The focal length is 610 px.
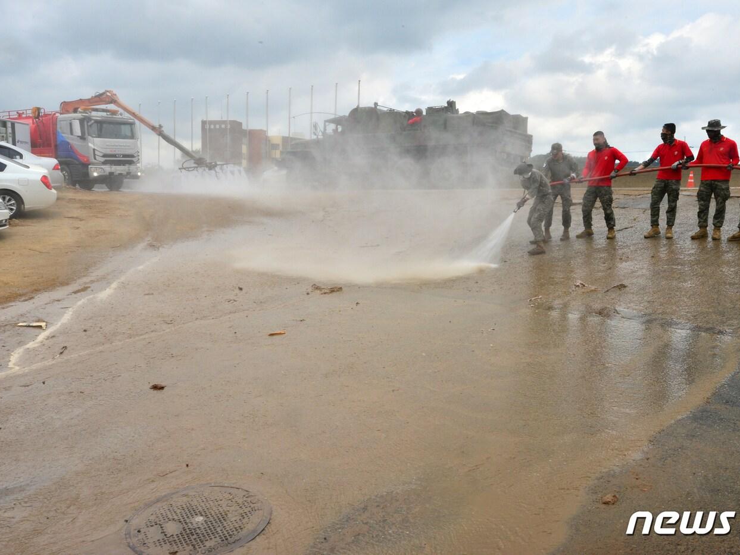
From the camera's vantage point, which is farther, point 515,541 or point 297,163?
point 297,163

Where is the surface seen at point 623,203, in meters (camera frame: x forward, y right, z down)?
(12.57, 5.25, -1.52)

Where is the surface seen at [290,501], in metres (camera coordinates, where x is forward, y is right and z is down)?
(3.02, -0.39, 1.10)

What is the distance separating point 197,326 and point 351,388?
8.32ft

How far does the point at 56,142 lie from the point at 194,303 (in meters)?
16.0

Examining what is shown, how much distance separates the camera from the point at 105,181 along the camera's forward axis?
67.5 feet

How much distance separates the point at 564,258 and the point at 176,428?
20.8 feet

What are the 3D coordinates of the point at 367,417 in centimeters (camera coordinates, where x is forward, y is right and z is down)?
(393, -2, 89)

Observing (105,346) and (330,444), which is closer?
(330,444)

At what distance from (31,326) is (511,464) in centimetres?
550

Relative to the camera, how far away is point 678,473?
2.94 meters

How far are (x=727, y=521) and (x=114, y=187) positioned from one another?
70.6 ft

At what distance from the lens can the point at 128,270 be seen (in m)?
9.37

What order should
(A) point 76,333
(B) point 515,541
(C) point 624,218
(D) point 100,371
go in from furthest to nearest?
(C) point 624,218 → (A) point 76,333 → (D) point 100,371 → (B) point 515,541

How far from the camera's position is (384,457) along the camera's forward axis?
3.41 metres

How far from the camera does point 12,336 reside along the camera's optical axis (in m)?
6.26

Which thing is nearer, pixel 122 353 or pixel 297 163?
pixel 122 353

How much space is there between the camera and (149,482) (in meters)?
3.26

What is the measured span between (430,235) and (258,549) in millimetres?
9770

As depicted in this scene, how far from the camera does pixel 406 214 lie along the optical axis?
571 inches

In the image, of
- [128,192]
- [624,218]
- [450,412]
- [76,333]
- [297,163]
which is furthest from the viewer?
[297,163]

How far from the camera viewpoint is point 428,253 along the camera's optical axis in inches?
411

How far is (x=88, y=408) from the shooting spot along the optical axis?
4.31 meters
